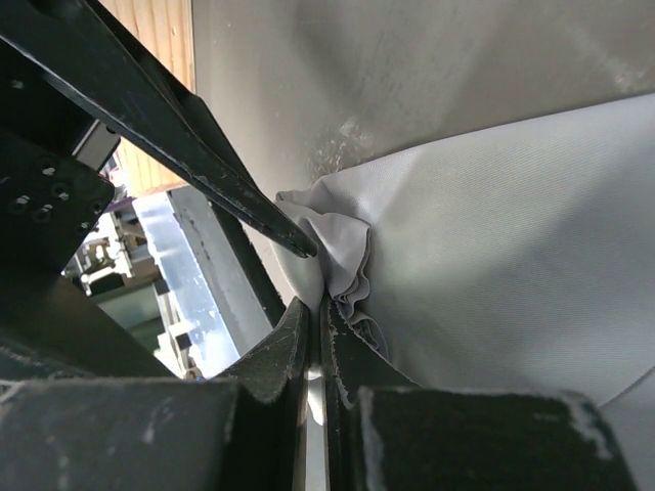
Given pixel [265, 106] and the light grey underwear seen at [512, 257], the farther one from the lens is pixel [265, 106].
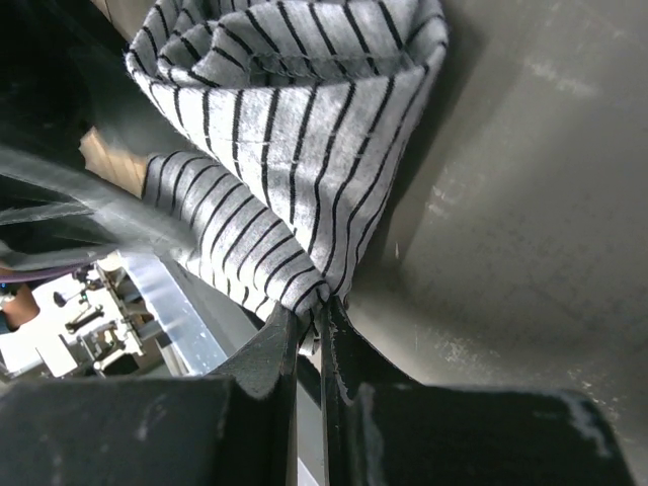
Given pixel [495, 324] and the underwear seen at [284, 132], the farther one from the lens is pixel [495, 324].
